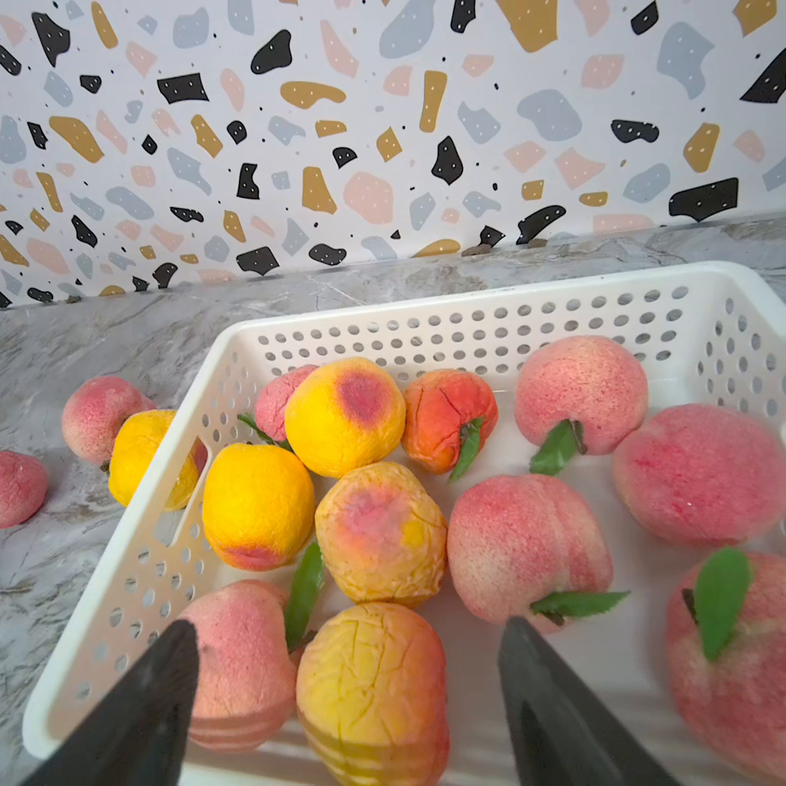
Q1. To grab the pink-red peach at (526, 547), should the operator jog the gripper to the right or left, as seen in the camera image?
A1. Right.

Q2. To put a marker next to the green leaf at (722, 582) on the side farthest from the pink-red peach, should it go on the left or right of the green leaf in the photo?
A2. Right.

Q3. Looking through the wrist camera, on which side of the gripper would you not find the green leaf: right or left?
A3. Left.

